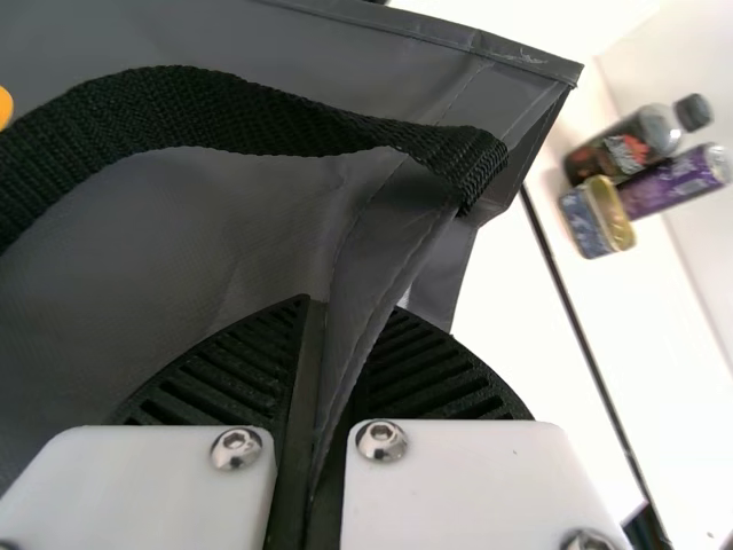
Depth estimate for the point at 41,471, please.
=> approx. 0.064 metres
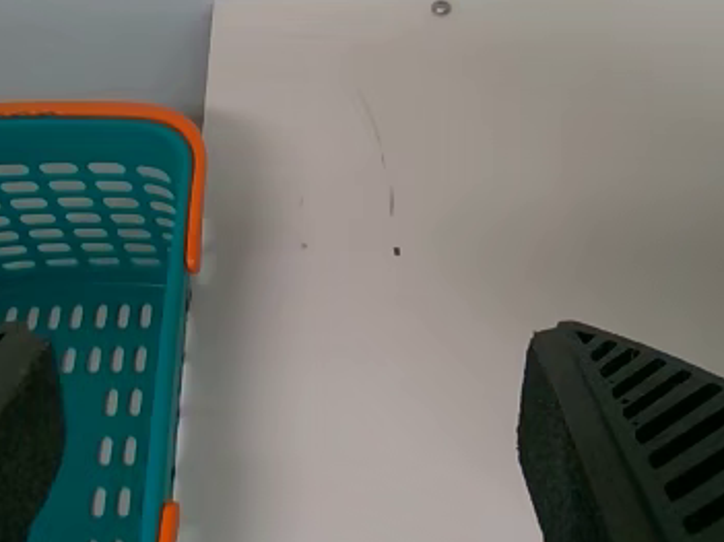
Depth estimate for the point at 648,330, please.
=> approx. 0.472 metres
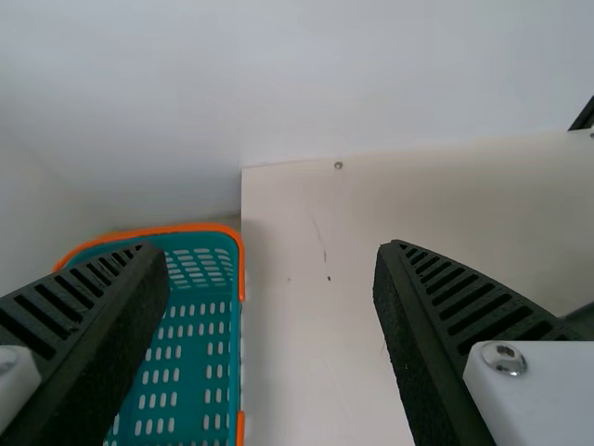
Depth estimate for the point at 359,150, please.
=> approx. 0.615 metres
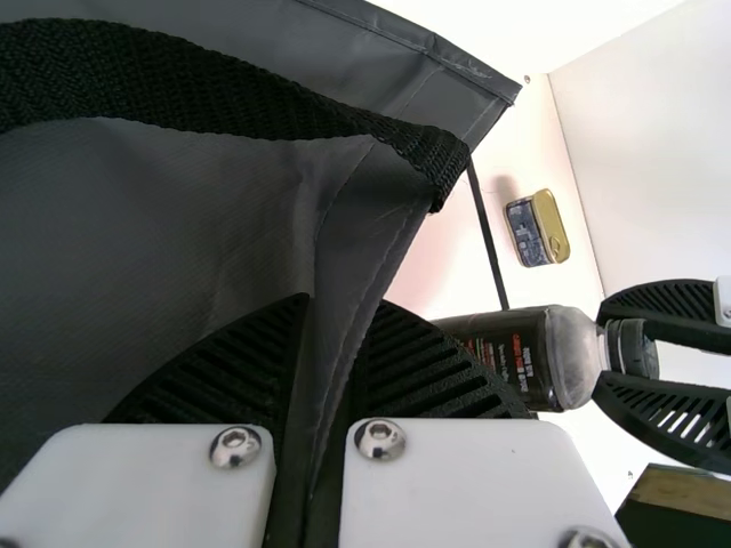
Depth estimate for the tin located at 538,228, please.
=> approx. 0.550 metres
